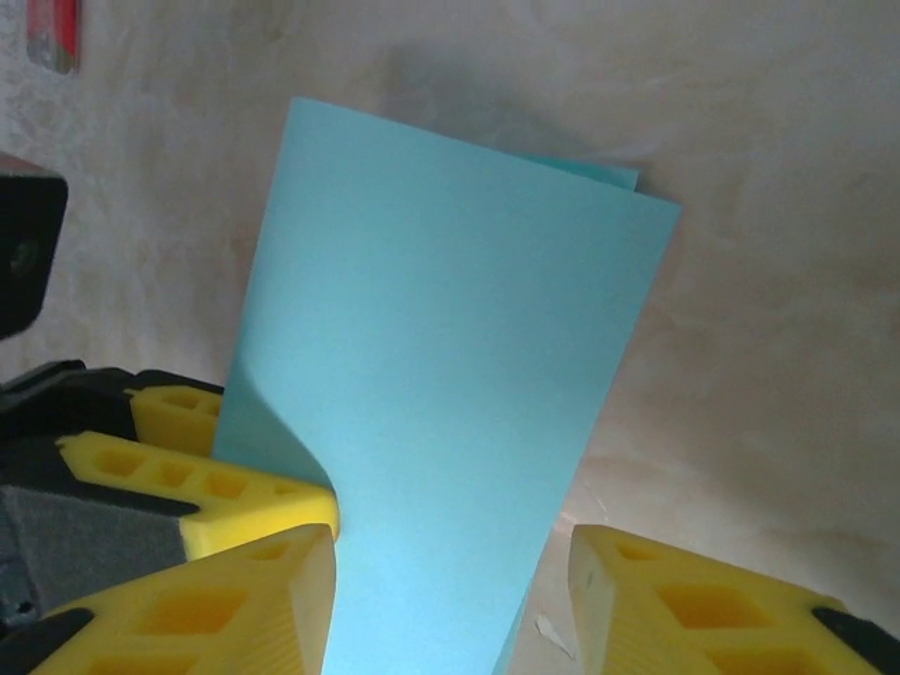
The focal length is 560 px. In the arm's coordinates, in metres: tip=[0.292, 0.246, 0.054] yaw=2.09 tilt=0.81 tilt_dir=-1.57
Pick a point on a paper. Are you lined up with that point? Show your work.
Paper: pixel (450, 352)
Where the gripper would land, going straight down: (574, 491)
Gap right in the picture: about -0.023 m
Gap up in the picture: about 0.030 m
Picture right, in the arm's axes = (cos(yaw), sin(yaw)) = (cos(2.09), sin(2.09)) = (-0.496, 0.868)
Picture up, in the arm's axes = (-sin(yaw), cos(yaw)) = (-0.868, -0.496)
Move = gap right * picture right + gap up * picture up = -0.023 * (-0.496, 0.868) + 0.030 * (-0.868, -0.496) = (-0.015, -0.035) m
New position = tip + move = (0.292, 0.246) + (-0.015, -0.035) = (0.277, 0.211) m
Distance to move = sqrt((-0.015)^2 + (-0.035)^2) = 0.038 m
Lined up (within 0.02 m)? 0.038 >= 0.02, so no
